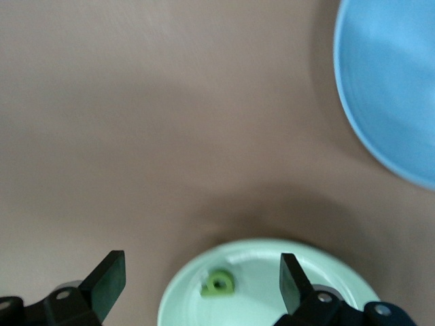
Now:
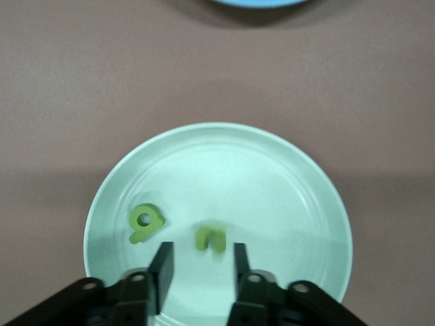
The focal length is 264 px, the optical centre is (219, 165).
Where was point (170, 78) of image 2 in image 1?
[293, 177]
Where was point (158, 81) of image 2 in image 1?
[281, 175]
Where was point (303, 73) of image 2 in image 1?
[412, 225]
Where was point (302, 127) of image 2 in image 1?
[385, 265]
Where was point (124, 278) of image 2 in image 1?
on the gripper
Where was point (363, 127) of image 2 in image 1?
out of view
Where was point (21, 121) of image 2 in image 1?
[146, 155]
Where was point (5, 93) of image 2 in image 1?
[143, 127]
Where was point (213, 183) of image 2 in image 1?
hidden
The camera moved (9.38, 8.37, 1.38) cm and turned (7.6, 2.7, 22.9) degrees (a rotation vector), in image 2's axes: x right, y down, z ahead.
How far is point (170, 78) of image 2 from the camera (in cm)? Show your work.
Same point in image 1: (293, 177)
Lens distortion: small
Corrected for the turn = (293, 177) rotated by (-7.6, -2.7, -22.9) degrees = (286, 184)
Shift in x = 286 − 170 = 116 px
Pixels from centre = 286 − 219 = 67 px
Depth = (focal length × move right − pixels from centre × move ahead) / shift = (264 × 9.38 − 67 × 1.38) / 116 = (2476.32 − 92.46) / 116 = 2383.86 / 116 = 20.6 cm
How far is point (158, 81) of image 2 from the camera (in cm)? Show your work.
Same point in image 1: (281, 175)
Lens distortion: small
Corrected for the turn = (281, 175) rotated by (-7.6, -2.7, -22.9) degrees = (275, 187)
Shift in x = 275 − 158 = 117 px
Pixels from centre = 275 − 219 = 56 px
Depth = (focal length × move right − pixels from centre × move ahead) / shift = (264 × 9.38 − 56 × 1.38) / 117 = (2476.32 − 77.28) / 117 = 2399.04 / 117 = 20.5 cm
